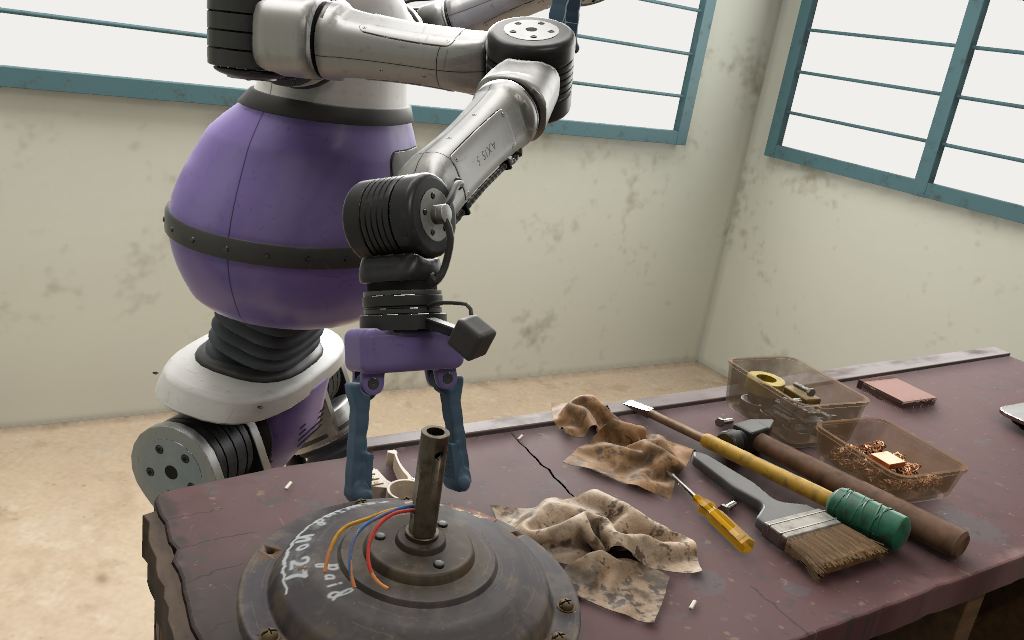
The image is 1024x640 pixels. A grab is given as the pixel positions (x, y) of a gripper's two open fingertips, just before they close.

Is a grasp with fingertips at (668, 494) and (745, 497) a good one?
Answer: No

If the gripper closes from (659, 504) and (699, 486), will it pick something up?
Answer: Yes

